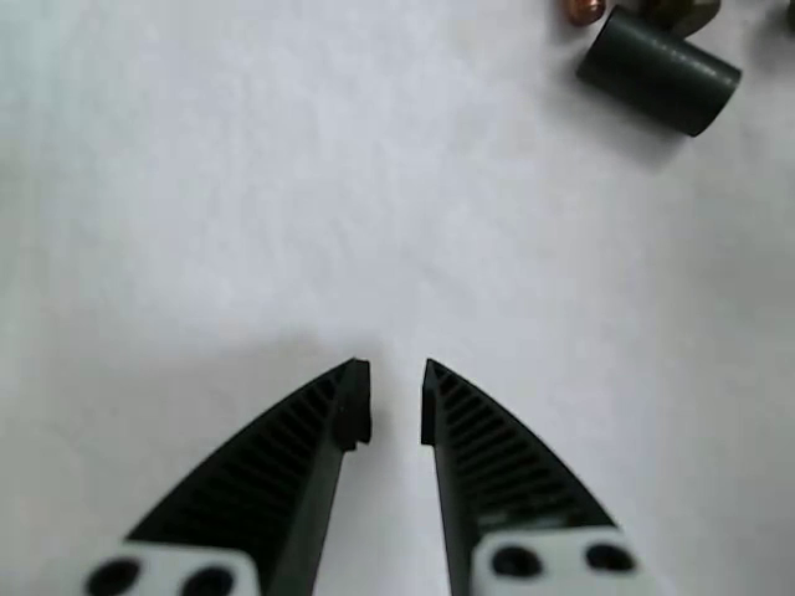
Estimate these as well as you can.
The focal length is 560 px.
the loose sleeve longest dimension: 3.3 centimeters
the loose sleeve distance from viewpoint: 13.1 centimeters
